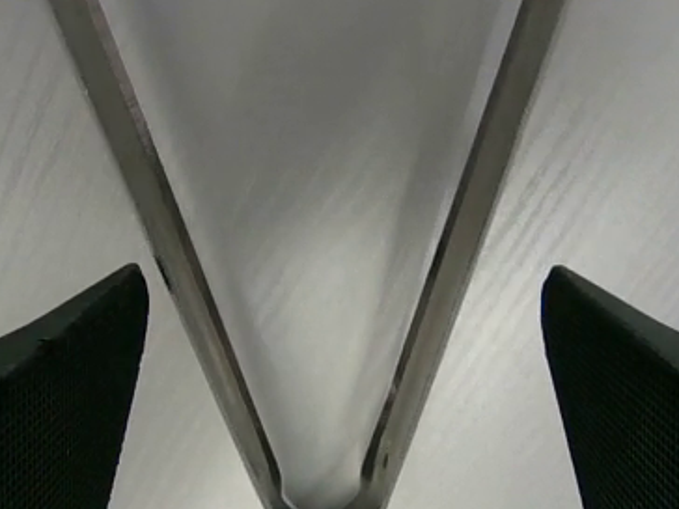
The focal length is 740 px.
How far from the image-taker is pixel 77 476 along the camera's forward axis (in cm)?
11.5

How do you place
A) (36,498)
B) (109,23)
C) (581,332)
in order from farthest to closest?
(109,23) > (581,332) > (36,498)

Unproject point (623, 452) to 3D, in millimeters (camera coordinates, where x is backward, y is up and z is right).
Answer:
(-109, -29, 42)

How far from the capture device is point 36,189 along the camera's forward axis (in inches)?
6.43

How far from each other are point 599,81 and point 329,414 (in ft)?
0.352

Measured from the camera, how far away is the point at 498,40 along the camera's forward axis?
0.152 m

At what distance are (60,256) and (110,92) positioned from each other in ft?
0.138

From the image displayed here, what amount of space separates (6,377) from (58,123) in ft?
0.263

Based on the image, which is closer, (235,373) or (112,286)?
(112,286)

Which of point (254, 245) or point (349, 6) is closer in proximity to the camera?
point (349, 6)

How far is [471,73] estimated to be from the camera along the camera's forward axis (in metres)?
0.156

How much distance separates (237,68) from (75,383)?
0.073m

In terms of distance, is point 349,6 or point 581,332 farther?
point 349,6

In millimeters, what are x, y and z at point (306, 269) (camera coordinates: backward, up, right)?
(-176, -3, -8)

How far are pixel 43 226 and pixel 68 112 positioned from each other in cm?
2.8

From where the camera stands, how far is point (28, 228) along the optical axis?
168 millimetres

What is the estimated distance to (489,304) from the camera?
183 mm

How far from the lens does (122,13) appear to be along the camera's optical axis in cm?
14.7

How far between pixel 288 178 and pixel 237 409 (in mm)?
66

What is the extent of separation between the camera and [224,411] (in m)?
0.194

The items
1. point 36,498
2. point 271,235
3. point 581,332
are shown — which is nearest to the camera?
point 36,498

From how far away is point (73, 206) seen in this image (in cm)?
16.6

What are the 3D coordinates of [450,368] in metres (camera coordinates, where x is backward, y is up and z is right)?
(-0.191, -0.029, 0.029)
